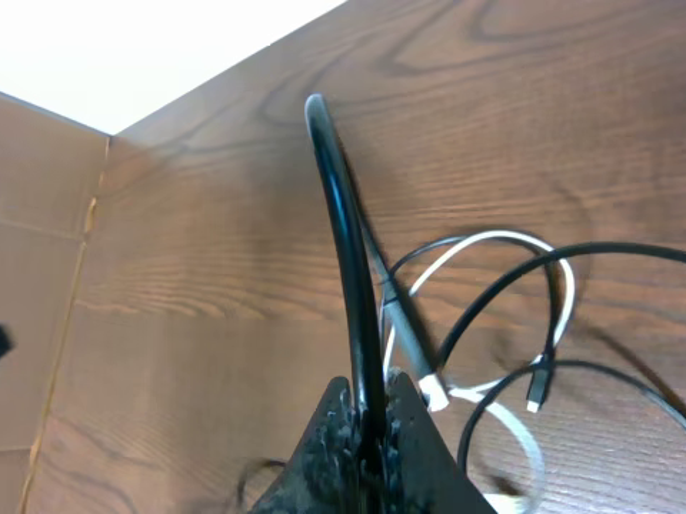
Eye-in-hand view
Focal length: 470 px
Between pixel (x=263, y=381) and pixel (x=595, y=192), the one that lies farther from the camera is pixel (x=263, y=381).
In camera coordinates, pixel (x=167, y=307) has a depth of 24.7 in.
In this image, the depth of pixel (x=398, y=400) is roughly 3.2 in.
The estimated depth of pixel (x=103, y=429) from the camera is 26.9 in.
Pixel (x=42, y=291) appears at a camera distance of 34.0 in.
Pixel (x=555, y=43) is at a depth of 12.7 in.
